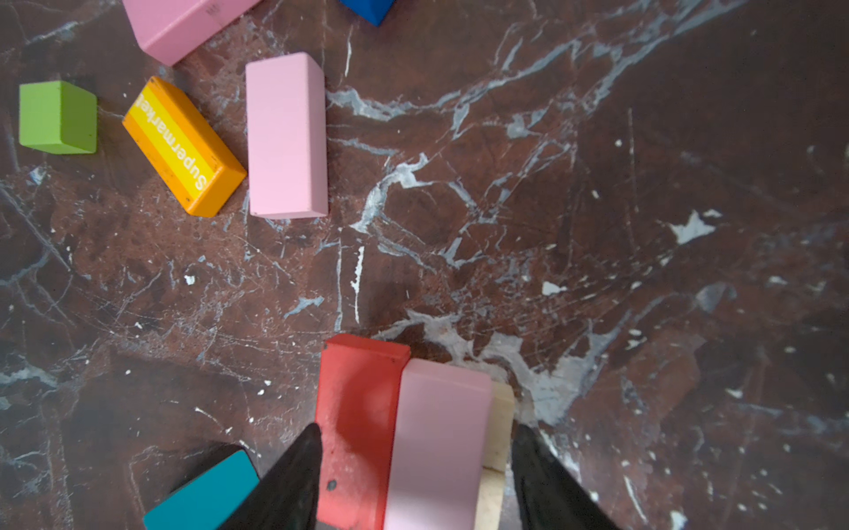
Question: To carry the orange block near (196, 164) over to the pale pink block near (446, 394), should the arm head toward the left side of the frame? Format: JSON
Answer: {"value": "no"}

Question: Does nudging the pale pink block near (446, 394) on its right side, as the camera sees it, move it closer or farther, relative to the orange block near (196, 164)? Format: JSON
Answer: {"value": "closer"}

